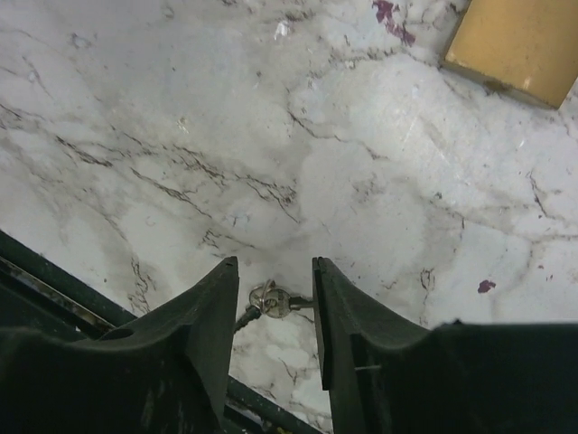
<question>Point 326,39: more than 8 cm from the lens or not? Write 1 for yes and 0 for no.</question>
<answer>1</answer>
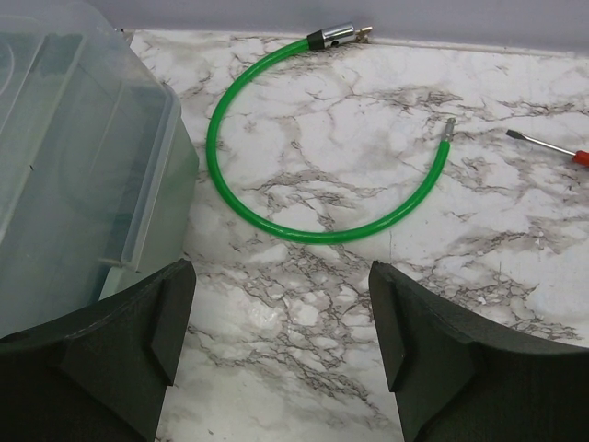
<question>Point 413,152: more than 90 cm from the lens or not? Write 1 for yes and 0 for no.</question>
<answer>0</answer>
